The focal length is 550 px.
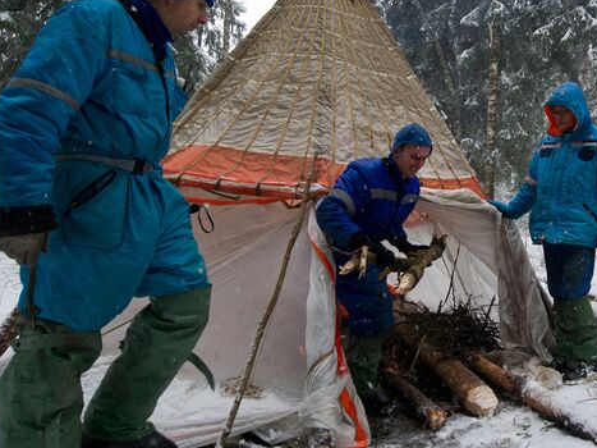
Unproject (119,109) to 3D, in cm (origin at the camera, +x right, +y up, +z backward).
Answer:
(-54, 34, -171)

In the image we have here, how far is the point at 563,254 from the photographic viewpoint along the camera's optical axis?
3.05 m

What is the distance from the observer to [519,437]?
227 cm

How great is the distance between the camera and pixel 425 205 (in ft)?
10.8

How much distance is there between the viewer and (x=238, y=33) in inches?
593

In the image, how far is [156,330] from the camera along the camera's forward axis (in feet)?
6.11

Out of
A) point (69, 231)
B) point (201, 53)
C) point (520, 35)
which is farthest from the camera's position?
point (520, 35)

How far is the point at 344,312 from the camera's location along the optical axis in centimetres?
288

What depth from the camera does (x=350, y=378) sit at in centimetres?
263

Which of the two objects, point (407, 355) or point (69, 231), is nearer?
point (69, 231)

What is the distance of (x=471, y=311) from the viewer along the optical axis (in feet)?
12.9

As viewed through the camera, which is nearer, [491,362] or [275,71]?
[491,362]

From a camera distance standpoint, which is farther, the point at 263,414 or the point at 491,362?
the point at 491,362

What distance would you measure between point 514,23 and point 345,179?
1129 centimetres

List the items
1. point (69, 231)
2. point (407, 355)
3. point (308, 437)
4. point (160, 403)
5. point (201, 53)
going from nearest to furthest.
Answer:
point (69, 231), point (308, 437), point (160, 403), point (407, 355), point (201, 53)

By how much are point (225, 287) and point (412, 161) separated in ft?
4.75

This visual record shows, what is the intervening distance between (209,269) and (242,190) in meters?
0.63

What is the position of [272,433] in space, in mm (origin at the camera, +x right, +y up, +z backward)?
(-110, -935, -2495)

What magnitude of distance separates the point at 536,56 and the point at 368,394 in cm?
1148

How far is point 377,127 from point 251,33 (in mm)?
1418

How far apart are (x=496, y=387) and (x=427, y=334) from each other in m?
0.60

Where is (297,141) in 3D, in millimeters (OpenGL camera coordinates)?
(-3, 520, -3506)

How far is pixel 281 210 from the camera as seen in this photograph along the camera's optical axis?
3.59 m
